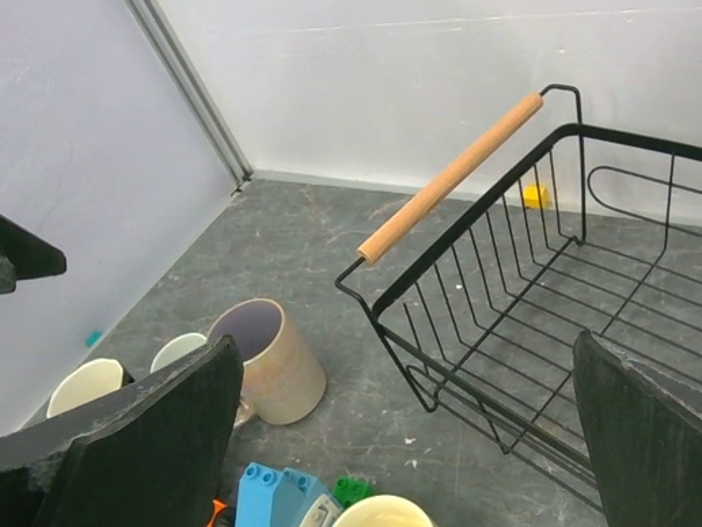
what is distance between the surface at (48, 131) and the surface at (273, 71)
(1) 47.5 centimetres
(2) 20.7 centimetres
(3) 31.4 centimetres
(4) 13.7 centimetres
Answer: 3
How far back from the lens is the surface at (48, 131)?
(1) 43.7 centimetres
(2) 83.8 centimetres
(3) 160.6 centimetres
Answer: 2
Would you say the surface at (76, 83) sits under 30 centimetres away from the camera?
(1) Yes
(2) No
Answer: 2
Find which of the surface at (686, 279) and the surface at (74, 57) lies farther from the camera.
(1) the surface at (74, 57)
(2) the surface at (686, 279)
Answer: 1
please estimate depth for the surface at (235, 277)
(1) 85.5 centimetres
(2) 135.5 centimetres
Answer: 1
